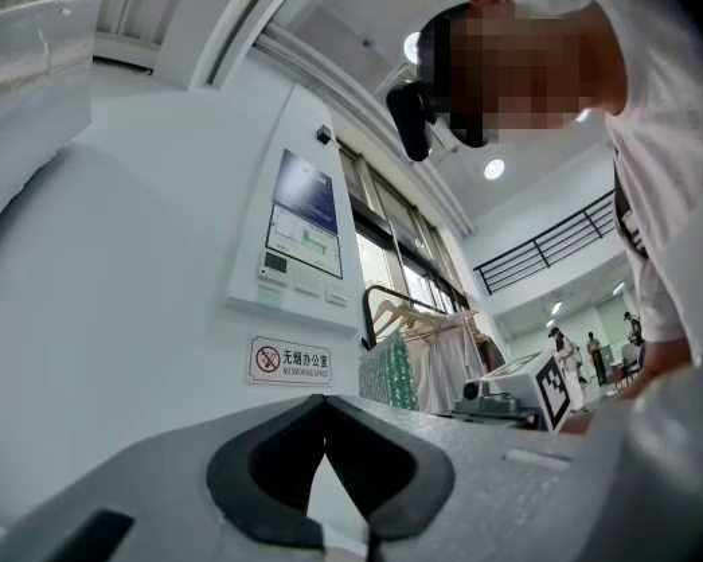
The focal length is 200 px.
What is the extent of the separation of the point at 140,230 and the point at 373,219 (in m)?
1.855

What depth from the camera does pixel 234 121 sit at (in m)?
0.771

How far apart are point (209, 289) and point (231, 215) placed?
26.2 centimetres

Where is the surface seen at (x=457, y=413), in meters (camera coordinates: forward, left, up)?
(0.182, -0.117, -0.137)

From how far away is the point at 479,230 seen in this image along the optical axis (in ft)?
17.988

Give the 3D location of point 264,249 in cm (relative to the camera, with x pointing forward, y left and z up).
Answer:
(53.3, 24.2, 9.2)

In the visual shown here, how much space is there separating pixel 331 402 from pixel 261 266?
1.533ft

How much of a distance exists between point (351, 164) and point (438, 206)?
2670 mm

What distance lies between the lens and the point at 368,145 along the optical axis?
10.660 feet

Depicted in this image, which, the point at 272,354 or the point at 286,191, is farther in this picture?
the point at 286,191

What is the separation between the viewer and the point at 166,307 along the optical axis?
31.9 cm

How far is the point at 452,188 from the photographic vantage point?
4758mm

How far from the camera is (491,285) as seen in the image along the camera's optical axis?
4.751 m

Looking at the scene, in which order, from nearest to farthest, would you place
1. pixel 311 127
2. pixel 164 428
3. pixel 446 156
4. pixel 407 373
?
1. pixel 407 373
2. pixel 164 428
3. pixel 311 127
4. pixel 446 156

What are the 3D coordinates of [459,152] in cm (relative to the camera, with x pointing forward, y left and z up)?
(404.4, -247.8, 289.7)

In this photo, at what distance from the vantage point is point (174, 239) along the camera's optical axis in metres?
0.385

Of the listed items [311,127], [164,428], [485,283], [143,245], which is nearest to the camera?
[164,428]

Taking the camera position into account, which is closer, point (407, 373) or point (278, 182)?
point (407, 373)

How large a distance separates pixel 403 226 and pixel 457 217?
2665 mm

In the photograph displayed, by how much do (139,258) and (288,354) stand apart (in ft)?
1.413

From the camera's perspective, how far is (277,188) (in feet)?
2.321

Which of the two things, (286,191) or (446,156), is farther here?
(446,156)

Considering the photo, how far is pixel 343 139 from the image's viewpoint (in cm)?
306.8
